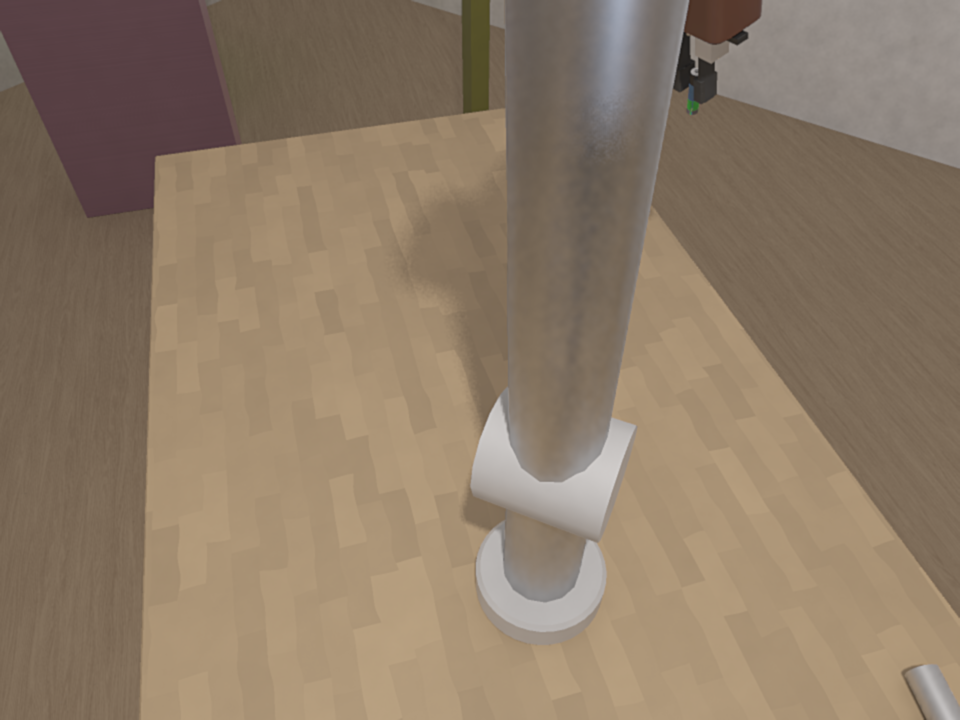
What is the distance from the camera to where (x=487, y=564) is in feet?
2.161

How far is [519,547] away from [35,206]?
2206 millimetres

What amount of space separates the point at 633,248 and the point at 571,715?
0.429 metres

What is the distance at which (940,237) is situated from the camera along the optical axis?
6.995 feet

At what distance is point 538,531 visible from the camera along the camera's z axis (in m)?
0.553

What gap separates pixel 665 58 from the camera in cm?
27.1

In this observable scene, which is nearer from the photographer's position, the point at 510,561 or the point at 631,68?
the point at 631,68

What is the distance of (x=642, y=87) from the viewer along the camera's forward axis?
0.272 metres

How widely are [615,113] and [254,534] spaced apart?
57.7cm

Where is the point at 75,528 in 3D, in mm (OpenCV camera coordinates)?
(-803, 335, 1480)

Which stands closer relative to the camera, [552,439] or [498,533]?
[552,439]

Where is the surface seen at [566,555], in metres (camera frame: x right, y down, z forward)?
(0.068, 0.153, 0.582)

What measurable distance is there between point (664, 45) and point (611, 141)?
3.8 centimetres

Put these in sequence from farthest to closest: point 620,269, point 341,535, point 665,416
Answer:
point 665,416 → point 341,535 → point 620,269

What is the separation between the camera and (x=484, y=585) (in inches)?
25.40

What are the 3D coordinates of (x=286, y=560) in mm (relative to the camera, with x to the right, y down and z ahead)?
(-181, 188, 699)

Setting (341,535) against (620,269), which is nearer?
(620,269)

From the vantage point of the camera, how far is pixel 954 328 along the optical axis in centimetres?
187.8

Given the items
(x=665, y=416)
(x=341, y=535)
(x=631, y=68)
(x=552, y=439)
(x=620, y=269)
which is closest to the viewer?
(x=631, y=68)

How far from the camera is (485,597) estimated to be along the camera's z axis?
2.103 feet

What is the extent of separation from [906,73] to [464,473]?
2.271 m

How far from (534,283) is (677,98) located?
258.5cm

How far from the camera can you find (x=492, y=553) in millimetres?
666
